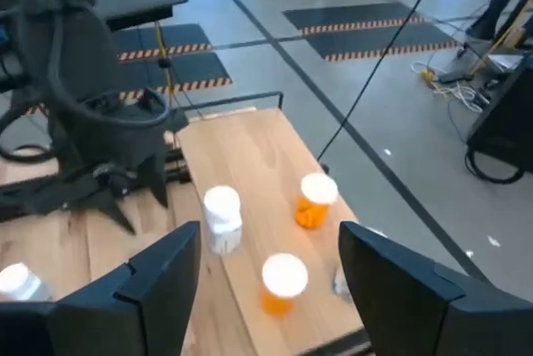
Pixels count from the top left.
Q1. Suppose the gripper picks items starting from the bottom of the frame and working up. Which of the white bottle at pixel (221, 202) or the white cap at pixel (284, 267) does it pick first?
A1. The white cap.

Q2. If objects were handed over in order from the top of the image to the bottom, which of the white bottle at pixel (221, 202) or the white cap at pixel (284, 267) would be handed over last?
A2. The white cap.

